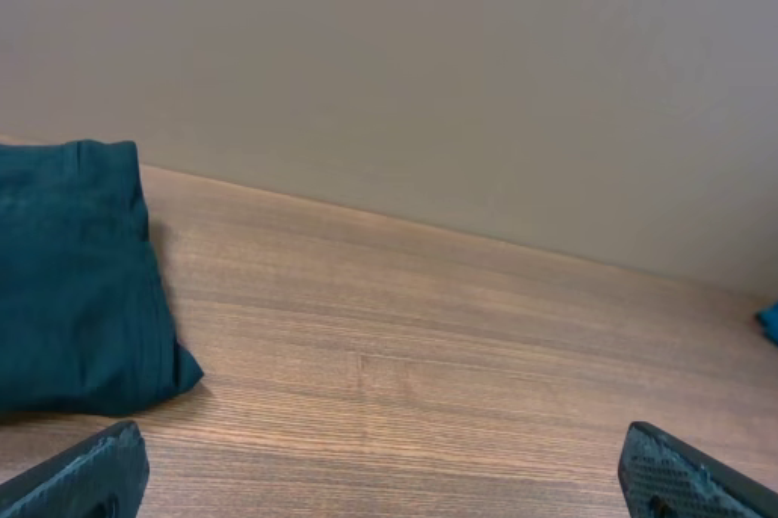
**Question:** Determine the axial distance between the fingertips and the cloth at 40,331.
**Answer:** 0.142 m

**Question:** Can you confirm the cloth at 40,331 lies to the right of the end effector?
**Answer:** nope

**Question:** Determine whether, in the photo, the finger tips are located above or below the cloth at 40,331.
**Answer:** below

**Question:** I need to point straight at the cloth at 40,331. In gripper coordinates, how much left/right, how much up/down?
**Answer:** 0.180 m left; 0.066 m down

